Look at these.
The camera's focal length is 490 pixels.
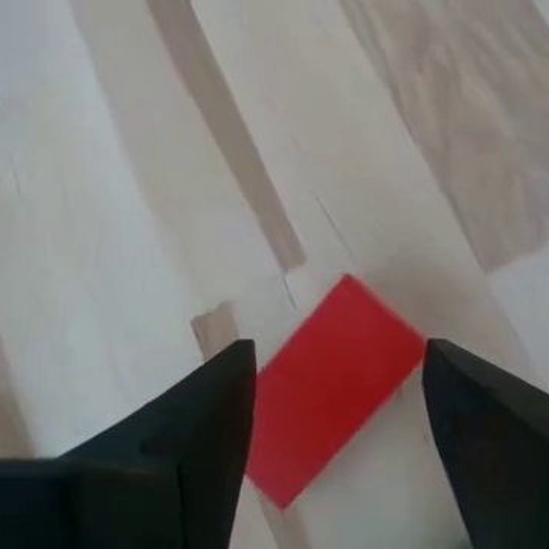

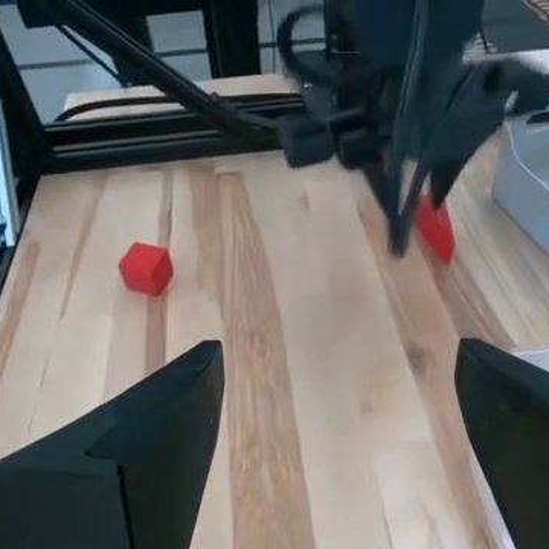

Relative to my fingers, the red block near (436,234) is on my right.
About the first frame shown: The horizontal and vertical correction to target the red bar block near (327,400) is 0.3 cm to the left and 1.3 cm down.
